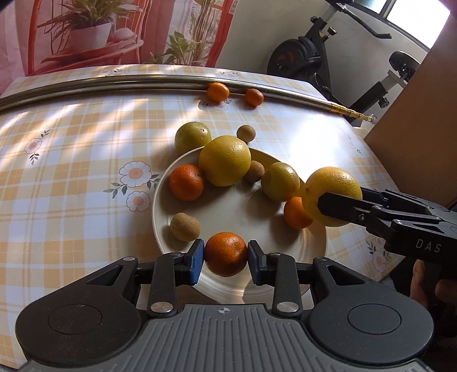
1. Is the width of the green-yellow fruit at pixel (192,137) above 3 inches?
[A] Yes
[B] No
B
2. Which has the larger depth value, the small brown fruit at pixel (246,134) or the smaller brown fruit at pixel (252,171)?
[A] the smaller brown fruit
[B] the small brown fruit
B
3. Does the greenish-yellow fruit at pixel (279,181) fit in 4 inches of space side to side?
[A] Yes
[B] No
A
4. How far away from the viewer does the cream plate sit?
[A] 6.4 inches
[B] 9.3 inches
B
5. Which has the lower depth value, the big yellow fruit at pixel (224,160) or the long metal rod?
[A] the long metal rod
[B] the big yellow fruit
B
